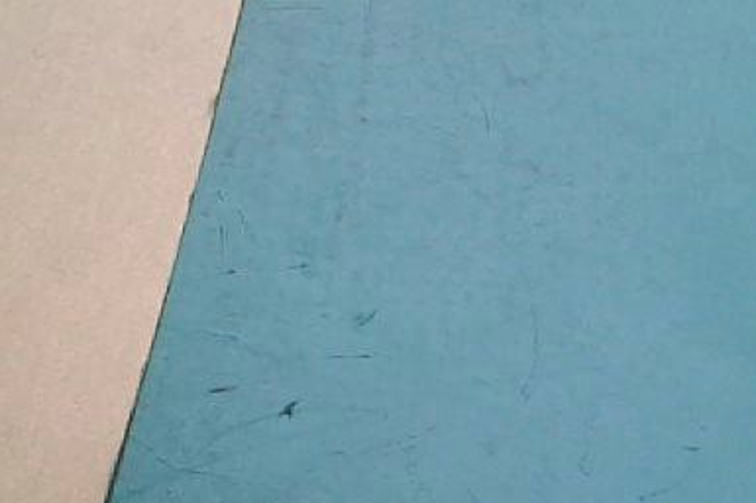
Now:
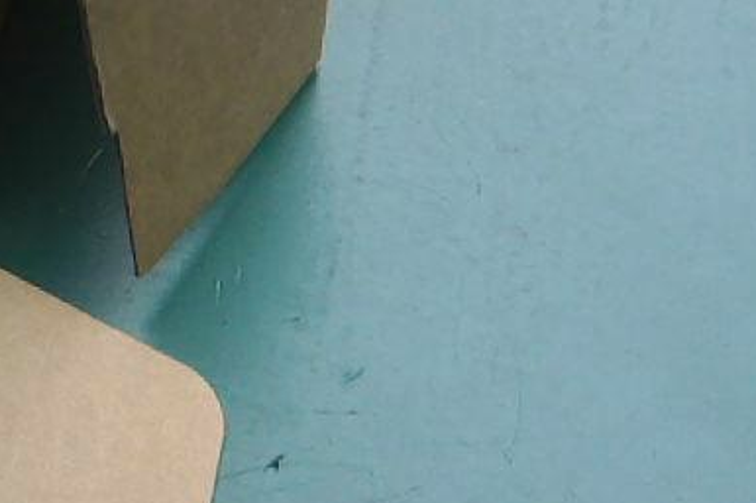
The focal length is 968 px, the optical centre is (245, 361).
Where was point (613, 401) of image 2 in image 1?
[632, 333]
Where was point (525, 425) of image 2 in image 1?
[542, 360]
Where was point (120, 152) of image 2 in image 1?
moved
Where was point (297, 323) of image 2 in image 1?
[306, 268]
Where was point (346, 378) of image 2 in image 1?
[358, 322]
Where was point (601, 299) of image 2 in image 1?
[617, 230]
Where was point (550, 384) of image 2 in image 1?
[567, 318]
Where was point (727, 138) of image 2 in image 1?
[743, 59]
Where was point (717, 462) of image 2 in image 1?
[741, 389]
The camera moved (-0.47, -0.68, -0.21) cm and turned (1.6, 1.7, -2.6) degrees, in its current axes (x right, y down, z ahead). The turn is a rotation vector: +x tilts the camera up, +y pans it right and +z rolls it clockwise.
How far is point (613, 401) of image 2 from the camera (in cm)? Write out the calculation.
Match in image 1: (632, 333)
Lens distortion: small
Corrected for the turn = (632, 333) rotated by (-1.6, -1.7, 2.6) degrees = (599, 377)
Disparity in y = 377 − 401 = -24 px
Pixels from centre = 377 − 361 = 16 px
Depth = (focal length × move down − pixels from centre × move ahead) ÷ disparity = (968 × (-0.68) − 16 × (-0.21)) ÷ (-24) = (-658.24 − (-3.36)) ÷ (-24) = -654.88 ÷ (-24) = 27.3 cm
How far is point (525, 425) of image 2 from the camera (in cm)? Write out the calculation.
Match in image 1: (542, 360)
Lens distortion: small
Corrected for the turn = (542, 360) rotated by (-1.6, -1.7, 2.6) degrees = (510, 400)
Disparity in y = 400 − 425 = -25 px
Pixels from centre = 400 − 361 = 39 px
Depth = (focal length × move down − pixels from centre × move ahead) ÷ disparity = (968 × (-0.68) − 39 × (-0.21)) ÷ (-25) = (-658.24 − (-8.19)) ÷ (-25) = -650.05 ÷ (-25) = 26.0 cm
